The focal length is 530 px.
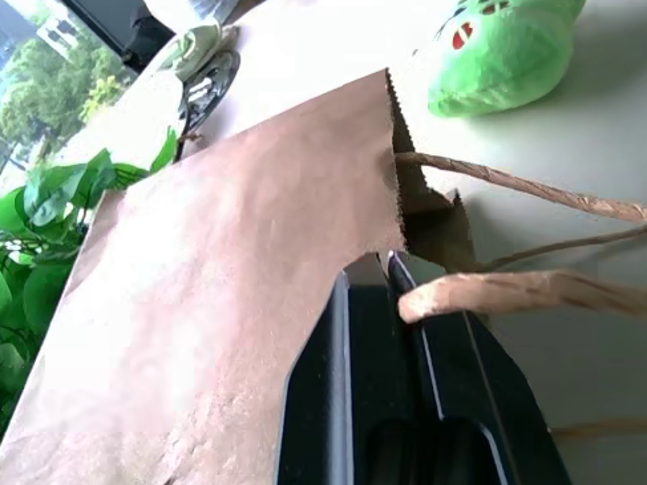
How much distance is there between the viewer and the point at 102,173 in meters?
0.434

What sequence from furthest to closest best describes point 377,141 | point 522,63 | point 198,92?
1. point 198,92
2. point 522,63
3. point 377,141

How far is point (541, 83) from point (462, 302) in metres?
0.210

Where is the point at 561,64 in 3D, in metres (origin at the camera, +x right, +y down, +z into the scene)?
(0.111, -0.083, 0.242)

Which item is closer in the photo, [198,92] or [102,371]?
[102,371]

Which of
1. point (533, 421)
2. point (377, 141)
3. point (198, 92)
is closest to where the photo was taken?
point (533, 421)

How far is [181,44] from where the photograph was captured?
628 millimetres

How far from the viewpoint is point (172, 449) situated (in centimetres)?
13.3

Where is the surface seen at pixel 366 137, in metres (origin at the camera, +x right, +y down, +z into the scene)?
(0.014, -0.034, 0.171)

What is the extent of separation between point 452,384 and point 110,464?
4.51 inches

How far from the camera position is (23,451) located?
0.168m

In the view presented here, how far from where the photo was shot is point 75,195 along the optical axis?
412mm

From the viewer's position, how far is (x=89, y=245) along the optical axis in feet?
0.817

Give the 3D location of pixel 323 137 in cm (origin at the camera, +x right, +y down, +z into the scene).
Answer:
(0.0, -3.6, 18.4)

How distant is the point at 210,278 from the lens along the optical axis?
0.173m

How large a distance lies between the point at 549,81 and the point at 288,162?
0.142 metres

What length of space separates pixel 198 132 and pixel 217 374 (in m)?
0.450

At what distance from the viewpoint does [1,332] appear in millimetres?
354

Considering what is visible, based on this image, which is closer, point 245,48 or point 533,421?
point 533,421

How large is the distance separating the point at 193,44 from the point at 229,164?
1.529ft

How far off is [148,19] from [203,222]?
28.49 inches

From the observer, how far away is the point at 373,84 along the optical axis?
18.7 centimetres

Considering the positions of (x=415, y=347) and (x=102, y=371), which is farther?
(x=102, y=371)
